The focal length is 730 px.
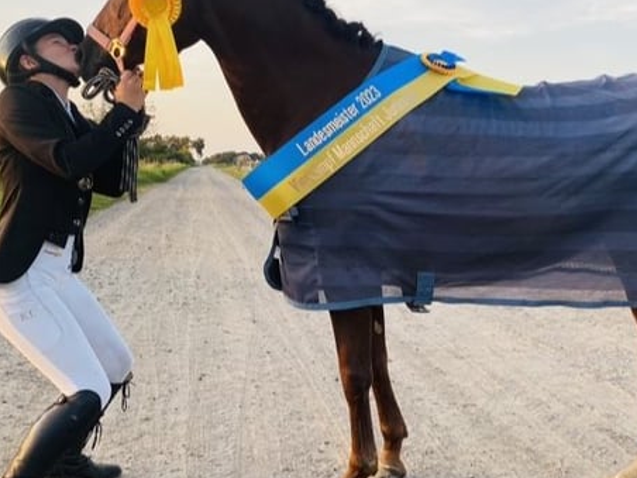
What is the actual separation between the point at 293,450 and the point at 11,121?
6.63ft

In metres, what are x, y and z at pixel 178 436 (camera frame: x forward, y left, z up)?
(3.83, 0.72, -1.02)

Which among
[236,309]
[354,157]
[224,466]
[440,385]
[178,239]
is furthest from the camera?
[178,239]

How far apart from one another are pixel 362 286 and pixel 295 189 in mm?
457

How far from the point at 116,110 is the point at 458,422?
252 centimetres

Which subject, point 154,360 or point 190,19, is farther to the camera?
point 154,360

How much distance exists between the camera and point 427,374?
16.3ft

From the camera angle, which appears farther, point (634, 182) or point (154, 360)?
point (154, 360)

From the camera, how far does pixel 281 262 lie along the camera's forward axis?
3.00 metres

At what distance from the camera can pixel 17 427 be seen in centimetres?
391

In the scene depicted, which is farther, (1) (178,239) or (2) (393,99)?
(1) (178,239)

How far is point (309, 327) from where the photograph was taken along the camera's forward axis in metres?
6.20

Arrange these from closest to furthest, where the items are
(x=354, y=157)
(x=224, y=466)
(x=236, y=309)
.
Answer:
(x=354, y=157), (x=224, y=466), (x=236, y=309)

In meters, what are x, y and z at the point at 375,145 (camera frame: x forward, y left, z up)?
(2.83, -0.22, 0.36)

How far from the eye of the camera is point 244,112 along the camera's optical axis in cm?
306

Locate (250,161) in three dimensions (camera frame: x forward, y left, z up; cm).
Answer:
(321, 30, 34)

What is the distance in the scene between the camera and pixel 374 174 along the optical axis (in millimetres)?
2824

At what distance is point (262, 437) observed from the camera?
3.81m

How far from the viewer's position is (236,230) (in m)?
12.8

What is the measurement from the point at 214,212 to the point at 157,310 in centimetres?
953

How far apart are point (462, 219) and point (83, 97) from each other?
1.63m

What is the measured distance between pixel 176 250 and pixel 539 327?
5459 millimetres

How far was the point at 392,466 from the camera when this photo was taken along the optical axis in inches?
133
